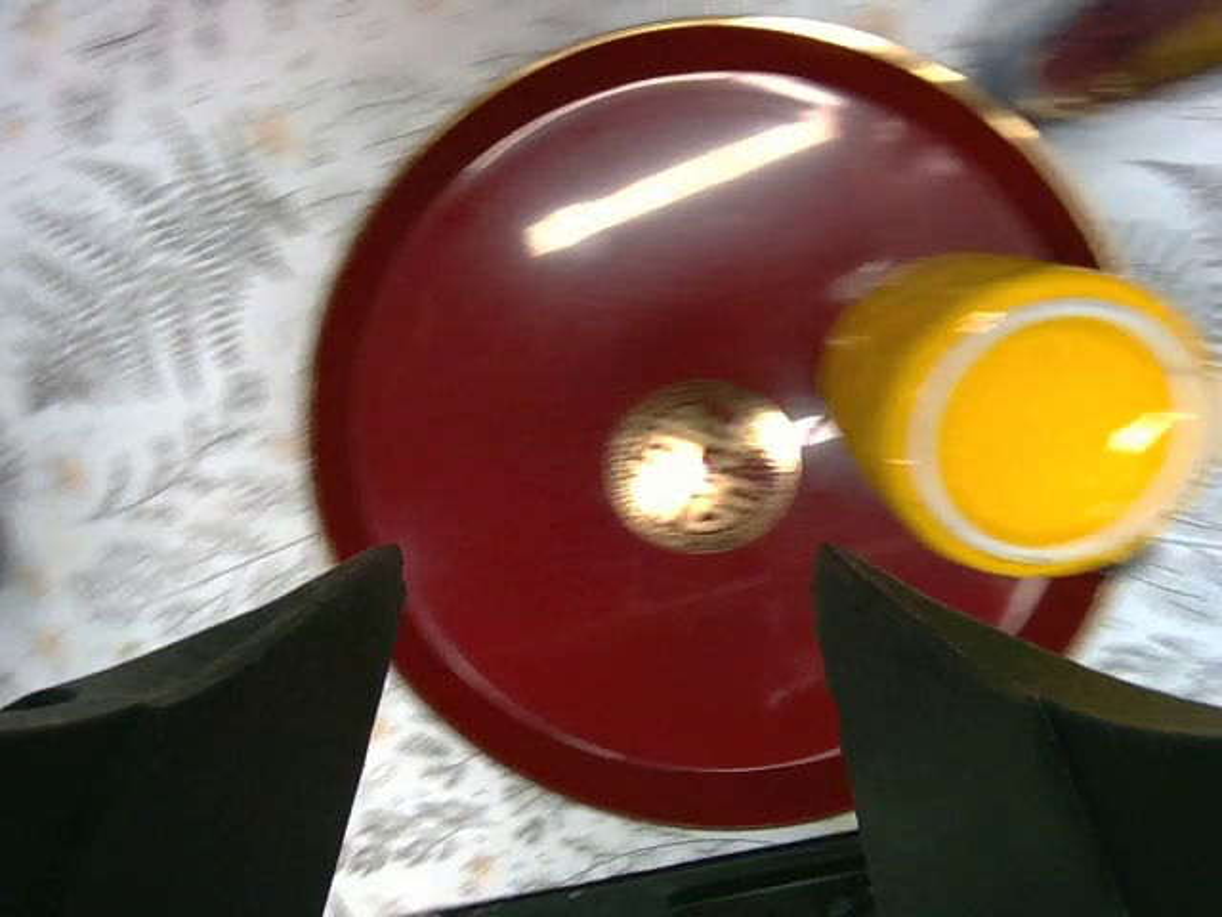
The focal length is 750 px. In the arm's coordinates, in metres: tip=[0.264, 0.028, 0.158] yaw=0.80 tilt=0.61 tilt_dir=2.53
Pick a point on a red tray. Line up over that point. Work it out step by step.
Red tray: pixel (655, 214)
Spot straight below the gripper: (652, 416)
Error right in the image ≈ 0.000 m
Error up in the image ≈ 0.073 m
Image right, in the arm's axes = (cos(yaw), sin(yaw)) = (cos(0.80), sin(0.80)) = (0.697, 0.717)
Image up, in the arm's axes = (-sin(yaw), cos(yaw)) = (-0.717, 0.697)
Move = error right × image right + error up × image up = 0.000 × (0.697, 0.717) + 0.073 × (-0.717, 0.697) = (-0.052, 0.051) m
New position = tip + move = (0.264, 0.028) + (-0.052, 0.051) = (0.212, 0.079) m
Distance to move = √((-0.052)² + 0.051²) = 0.073 m
Lined up before moving (within 0.02 m)? 0.073 ≥ 0.02, so no
